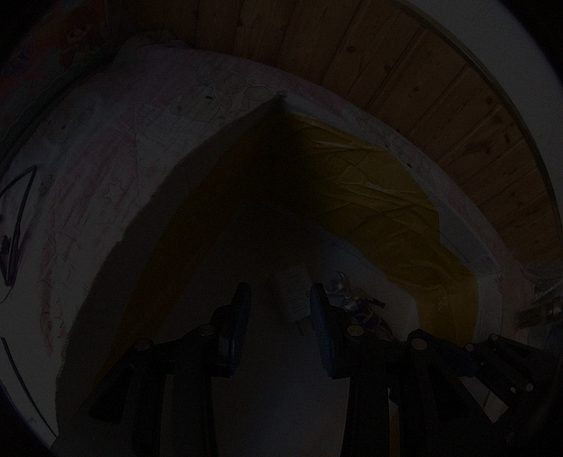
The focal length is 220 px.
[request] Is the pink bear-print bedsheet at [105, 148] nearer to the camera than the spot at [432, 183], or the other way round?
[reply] pink bear-print bedsheet at [105, 148]
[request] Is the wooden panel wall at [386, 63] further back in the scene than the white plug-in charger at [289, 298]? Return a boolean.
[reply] true
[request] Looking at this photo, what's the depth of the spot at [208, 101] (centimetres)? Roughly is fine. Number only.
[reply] 24
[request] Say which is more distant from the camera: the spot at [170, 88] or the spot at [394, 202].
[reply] spot at [170, 88]
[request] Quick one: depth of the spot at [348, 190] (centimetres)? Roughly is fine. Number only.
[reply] 14
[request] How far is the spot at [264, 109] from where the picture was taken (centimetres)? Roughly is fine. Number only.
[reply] 10
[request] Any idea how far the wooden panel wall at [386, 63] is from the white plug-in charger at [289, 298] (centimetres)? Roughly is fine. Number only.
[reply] 36
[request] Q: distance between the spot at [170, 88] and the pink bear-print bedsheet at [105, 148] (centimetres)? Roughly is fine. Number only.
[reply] 13
